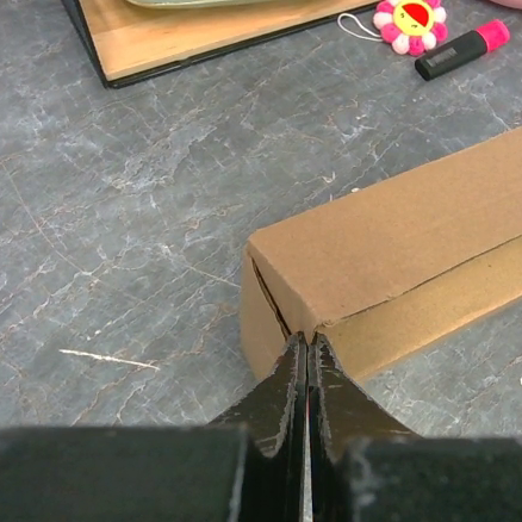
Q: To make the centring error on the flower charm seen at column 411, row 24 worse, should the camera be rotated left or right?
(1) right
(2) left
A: (2)
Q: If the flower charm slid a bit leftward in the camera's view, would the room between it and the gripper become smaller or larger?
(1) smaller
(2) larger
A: (1)
